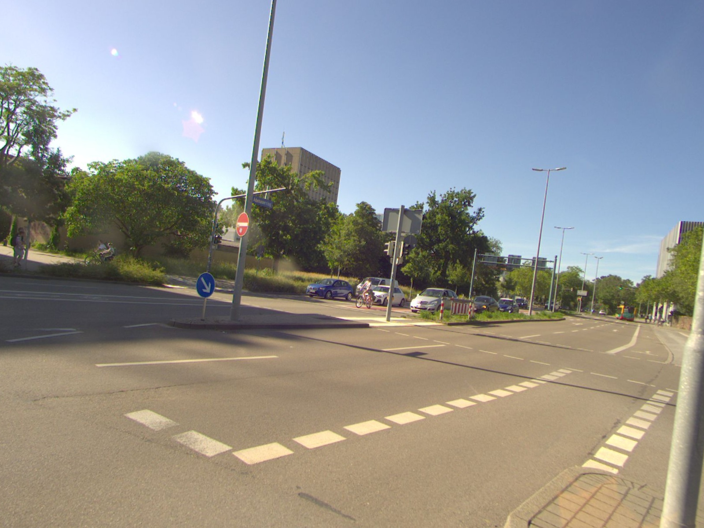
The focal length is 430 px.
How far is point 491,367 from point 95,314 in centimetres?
923

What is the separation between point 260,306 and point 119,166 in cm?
1724

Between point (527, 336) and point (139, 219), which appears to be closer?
point (527, 336)

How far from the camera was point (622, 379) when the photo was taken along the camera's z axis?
10137 mm

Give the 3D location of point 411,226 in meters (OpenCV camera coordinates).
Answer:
(2.39, -1.45, 17.71)

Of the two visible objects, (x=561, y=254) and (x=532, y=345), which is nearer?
(x=532, y=345)

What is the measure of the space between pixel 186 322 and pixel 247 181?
125 ft

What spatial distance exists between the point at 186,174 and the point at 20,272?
13.0m

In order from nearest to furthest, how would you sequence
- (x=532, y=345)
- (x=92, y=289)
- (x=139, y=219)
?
(x=532, y=345)
(x=92, y=289)
(x=139, y=219)

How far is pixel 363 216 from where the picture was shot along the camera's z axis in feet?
195

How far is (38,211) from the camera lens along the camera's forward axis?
18.6m

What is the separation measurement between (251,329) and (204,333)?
1549 mm

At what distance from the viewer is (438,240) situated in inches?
3008

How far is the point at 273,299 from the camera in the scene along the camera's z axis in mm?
23995

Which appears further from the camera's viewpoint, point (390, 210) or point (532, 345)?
point (390, 210)

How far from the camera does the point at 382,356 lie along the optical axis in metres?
9.25

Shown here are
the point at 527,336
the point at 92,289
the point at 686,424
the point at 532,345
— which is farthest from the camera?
the point at 527,336

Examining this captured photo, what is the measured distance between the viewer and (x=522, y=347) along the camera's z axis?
14.2 m

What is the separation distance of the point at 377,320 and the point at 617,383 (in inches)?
378

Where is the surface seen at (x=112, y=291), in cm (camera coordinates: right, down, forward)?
(-982, 107, 1746)

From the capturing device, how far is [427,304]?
84.5 ft

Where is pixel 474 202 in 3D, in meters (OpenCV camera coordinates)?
(21.72, -10.49, 78.45)

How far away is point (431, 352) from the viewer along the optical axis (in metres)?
10.6
